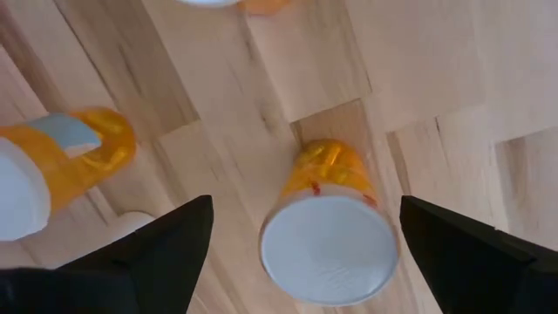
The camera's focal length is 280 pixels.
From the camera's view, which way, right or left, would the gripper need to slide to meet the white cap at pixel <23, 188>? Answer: left
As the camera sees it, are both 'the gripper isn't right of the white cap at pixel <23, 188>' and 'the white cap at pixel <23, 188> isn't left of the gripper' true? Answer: no
